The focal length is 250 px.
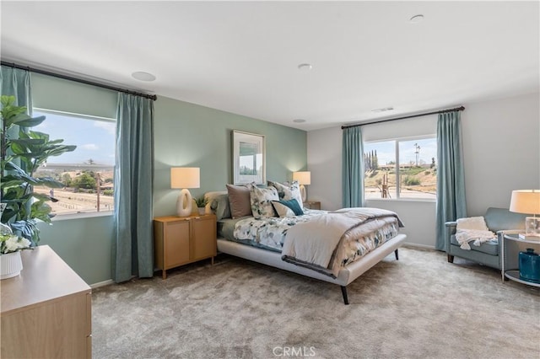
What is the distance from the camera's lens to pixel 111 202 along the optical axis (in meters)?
3.17

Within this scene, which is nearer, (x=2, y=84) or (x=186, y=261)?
(x=2, y=84)

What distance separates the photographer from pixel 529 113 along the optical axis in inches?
144

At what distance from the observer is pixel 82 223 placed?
2883mm

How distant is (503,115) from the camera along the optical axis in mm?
3848

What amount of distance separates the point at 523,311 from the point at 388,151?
3.26 metres

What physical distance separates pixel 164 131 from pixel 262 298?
2.58m

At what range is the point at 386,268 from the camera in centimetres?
350

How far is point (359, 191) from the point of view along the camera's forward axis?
203 inches

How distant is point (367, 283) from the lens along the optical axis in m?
2.99

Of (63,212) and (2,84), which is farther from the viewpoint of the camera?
(63,212)

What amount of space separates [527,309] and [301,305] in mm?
2122

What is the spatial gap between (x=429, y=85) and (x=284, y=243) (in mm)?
2717

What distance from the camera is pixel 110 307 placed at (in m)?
2.48

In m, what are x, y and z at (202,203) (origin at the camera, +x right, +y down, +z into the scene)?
(-1.02, 0.36, 3.81)

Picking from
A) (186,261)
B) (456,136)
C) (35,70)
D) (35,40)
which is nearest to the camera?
(35,40)

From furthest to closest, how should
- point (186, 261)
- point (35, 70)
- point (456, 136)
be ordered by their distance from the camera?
point (456, 136)
point (186, 261)
point (35, 70)

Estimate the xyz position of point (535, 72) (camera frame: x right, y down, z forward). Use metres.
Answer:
(3.07, -1.23, 2.90)

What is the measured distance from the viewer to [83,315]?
1155mm

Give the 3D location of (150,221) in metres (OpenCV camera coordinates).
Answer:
(-1.54, 0.54, 3.24)

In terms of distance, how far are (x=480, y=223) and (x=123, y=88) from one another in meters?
5.25

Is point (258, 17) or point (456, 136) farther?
point (456, 136)

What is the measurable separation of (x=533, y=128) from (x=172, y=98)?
5.25m
